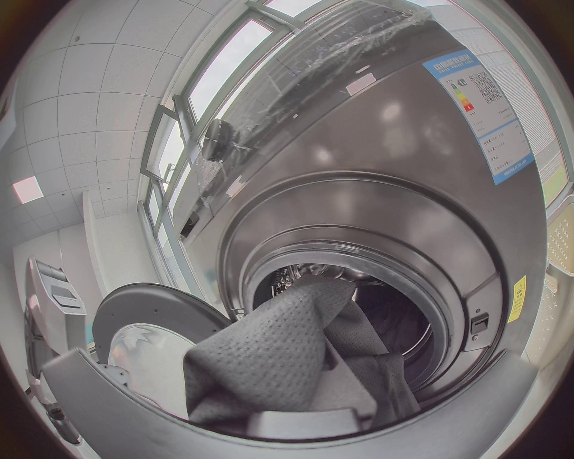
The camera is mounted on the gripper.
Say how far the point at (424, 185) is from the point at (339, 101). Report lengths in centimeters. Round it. about 10 centimeters
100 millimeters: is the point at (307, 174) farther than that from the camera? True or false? true
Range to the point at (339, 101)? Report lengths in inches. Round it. about 4 inches
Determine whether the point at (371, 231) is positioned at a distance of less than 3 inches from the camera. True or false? false
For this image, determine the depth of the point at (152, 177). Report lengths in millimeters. about 1756 millimeters
